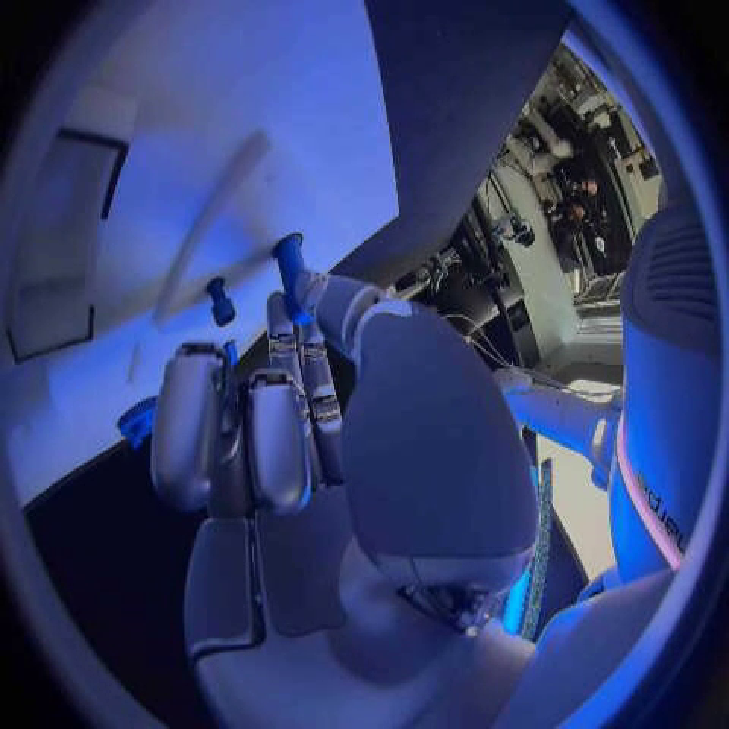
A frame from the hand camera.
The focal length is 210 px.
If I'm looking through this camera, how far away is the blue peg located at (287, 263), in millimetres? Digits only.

112

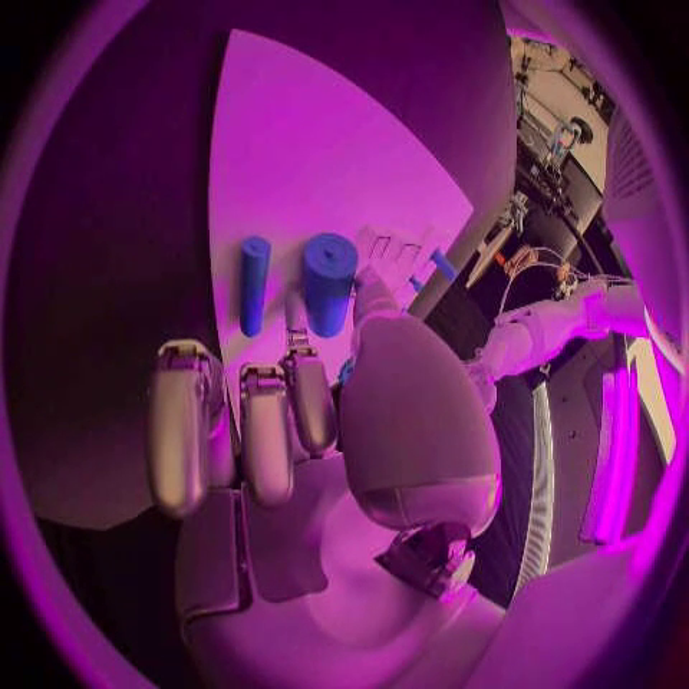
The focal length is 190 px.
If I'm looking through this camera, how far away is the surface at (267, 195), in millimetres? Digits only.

78

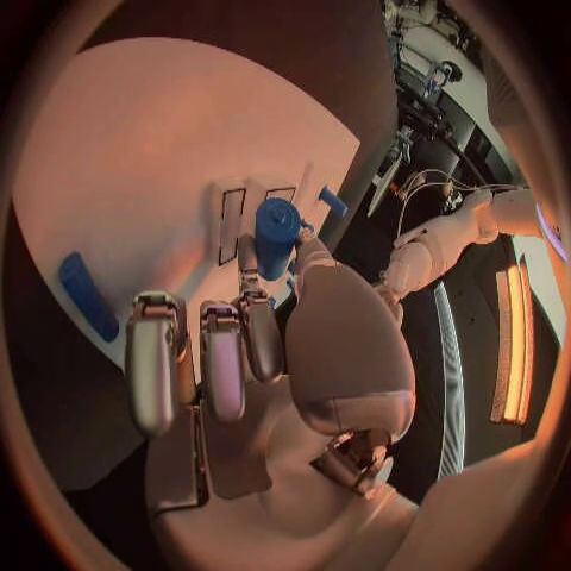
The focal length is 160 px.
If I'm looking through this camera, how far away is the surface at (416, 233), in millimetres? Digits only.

312

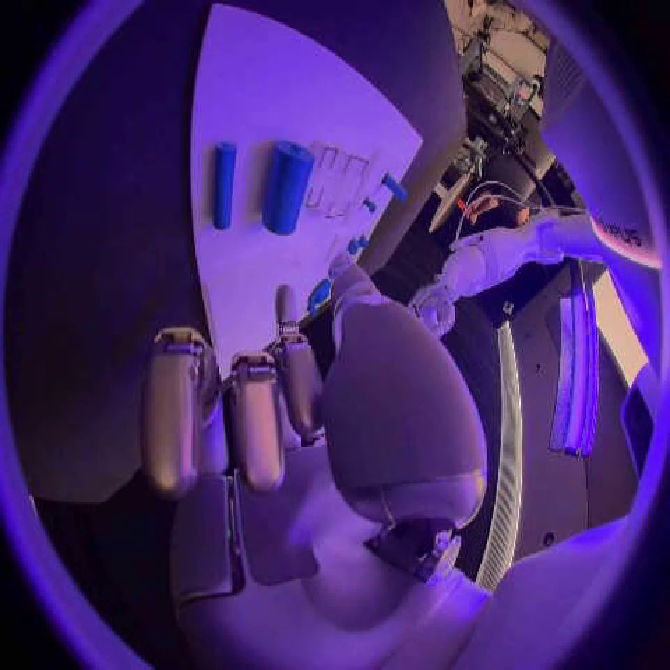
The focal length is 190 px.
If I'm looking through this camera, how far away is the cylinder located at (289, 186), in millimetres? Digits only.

124

